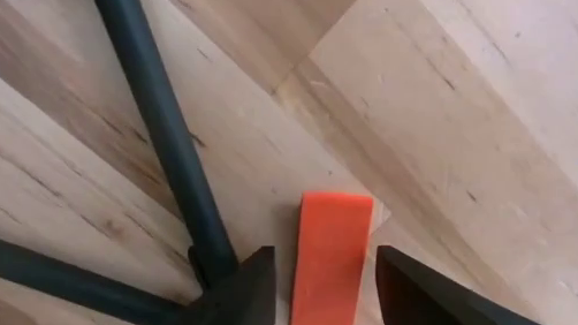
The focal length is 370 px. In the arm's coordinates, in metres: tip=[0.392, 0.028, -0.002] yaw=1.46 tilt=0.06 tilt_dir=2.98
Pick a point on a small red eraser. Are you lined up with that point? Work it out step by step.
Small red eraser: pixel (332, 262)
Where the gripper would land: (332, 258)
Offset right in the picture ≈ 0.000 m
Offset up in the picture ≈ -0.002 m
Picture right, in the arm's axes = (cos(yaw), sin(yaw)) = (cos(1.46), sin(1.46)) = (0.111, 0.994)
Picture up, in the arm's axes = (-sin(yaw), cos(yaw)) = (-0.994, 0.111)
Move = offset right × picture right + offset up × picture up = 0.000 × (0.111, 0.994) + (-0.002) × (-0.994, 0.111) = (0.002, 0.000) m
Target = tip + move = (0.392, 0.028) + (0.002, 0.000) = (0.394, 0.028) m
Length of the move = √(0.002² + 0.000²) = 0.002 m
Lined up (within 0.02 m)? 0.002 < 0.02, so yes
